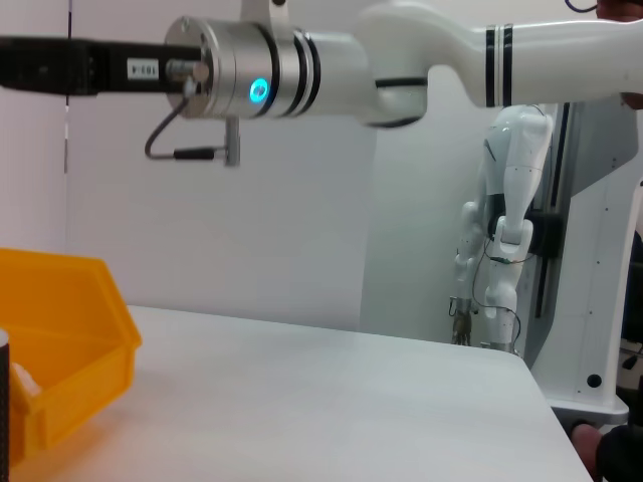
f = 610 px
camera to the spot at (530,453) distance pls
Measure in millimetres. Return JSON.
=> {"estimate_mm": 475}
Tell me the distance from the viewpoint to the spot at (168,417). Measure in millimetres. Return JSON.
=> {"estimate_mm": 487}
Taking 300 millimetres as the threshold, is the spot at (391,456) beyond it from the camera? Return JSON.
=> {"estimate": true}
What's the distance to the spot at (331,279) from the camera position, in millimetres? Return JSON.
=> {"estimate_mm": 795}
